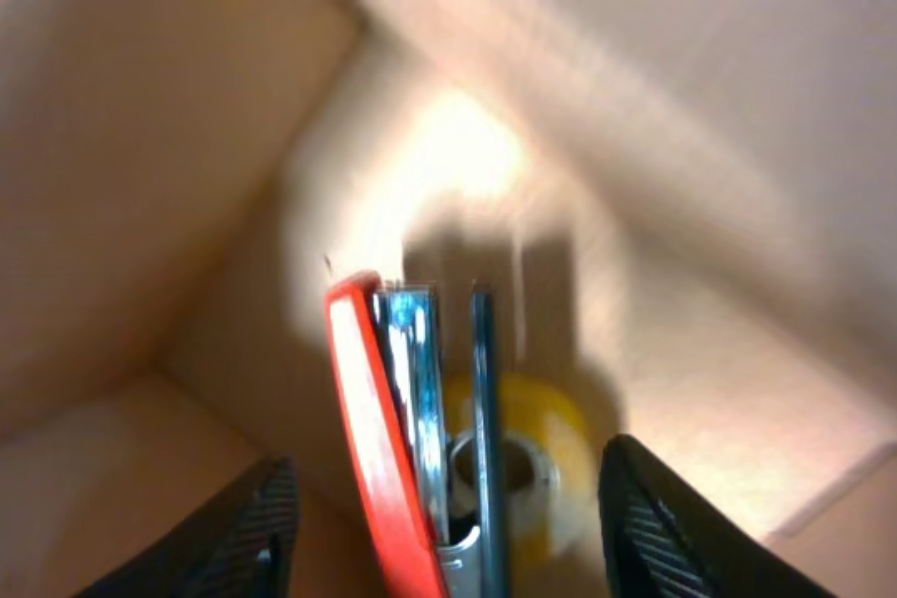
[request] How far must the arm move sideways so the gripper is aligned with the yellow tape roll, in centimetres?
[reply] Roughly 3.2 centimeters right for the yellow tape roll.
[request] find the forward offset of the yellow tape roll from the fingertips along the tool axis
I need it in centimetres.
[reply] Approx. 4.6 centimeters.
